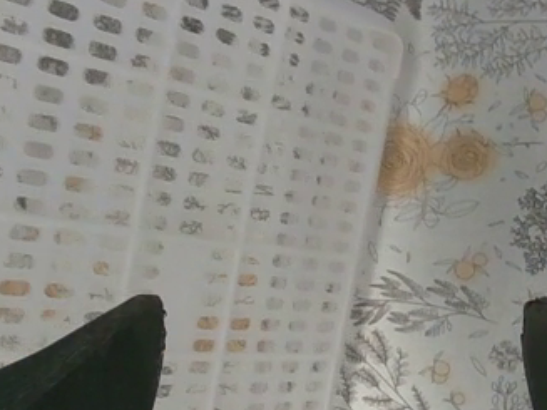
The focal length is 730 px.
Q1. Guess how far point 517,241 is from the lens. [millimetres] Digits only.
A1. 412

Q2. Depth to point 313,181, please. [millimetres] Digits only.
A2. 342

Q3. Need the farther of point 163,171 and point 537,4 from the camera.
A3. point 537,4

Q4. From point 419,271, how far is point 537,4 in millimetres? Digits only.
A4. 172

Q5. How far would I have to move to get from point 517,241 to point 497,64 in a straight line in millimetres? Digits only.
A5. 105

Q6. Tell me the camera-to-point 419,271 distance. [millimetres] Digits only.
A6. 428

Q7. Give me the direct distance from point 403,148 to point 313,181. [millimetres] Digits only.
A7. 110

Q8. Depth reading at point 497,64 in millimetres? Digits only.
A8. 418

